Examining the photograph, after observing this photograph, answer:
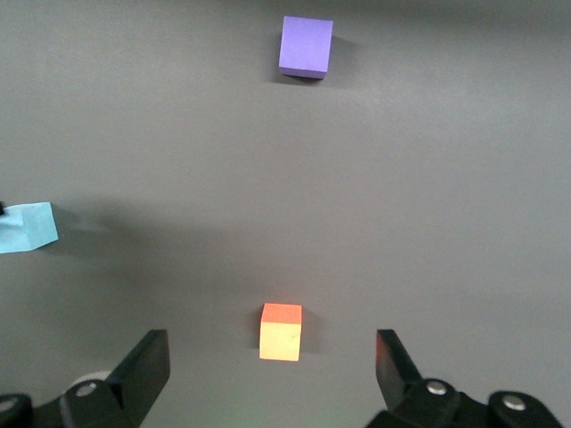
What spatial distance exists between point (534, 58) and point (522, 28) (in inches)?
1.70

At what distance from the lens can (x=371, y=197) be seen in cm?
53.5

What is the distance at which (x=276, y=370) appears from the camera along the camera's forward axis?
1.983 ft

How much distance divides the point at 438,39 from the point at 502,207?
26.3 centimetres

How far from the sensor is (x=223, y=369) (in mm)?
608

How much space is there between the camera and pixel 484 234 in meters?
0.540

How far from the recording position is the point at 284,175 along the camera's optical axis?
0.534 meters

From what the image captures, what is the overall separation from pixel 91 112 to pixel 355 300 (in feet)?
1.634

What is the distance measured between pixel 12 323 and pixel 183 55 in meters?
0.535

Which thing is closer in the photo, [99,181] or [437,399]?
[437,399]

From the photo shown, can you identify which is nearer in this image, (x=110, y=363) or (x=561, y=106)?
(x=561, y=106)

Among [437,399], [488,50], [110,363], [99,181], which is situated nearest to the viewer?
[437,399]

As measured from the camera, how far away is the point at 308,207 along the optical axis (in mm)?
542

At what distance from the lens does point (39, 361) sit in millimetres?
618

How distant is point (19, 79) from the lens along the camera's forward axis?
0.520 meters

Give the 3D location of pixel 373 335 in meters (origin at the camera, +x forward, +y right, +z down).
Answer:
(0.583, 0.147, 0.201)

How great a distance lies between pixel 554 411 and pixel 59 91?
95.5cm

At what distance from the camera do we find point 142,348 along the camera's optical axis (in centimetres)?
13.0

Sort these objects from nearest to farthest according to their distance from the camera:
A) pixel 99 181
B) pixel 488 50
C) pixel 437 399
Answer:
1. pixel 437 399
2. pixel 488 50
3. pixel 99 181

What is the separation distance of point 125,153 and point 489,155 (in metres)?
0.541

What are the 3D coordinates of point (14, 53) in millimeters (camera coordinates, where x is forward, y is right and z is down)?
(513, -391, -232)

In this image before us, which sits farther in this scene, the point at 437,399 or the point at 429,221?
the point at 429,221

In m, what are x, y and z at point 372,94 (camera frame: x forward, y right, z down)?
(0.504, 0.125, -0.170)
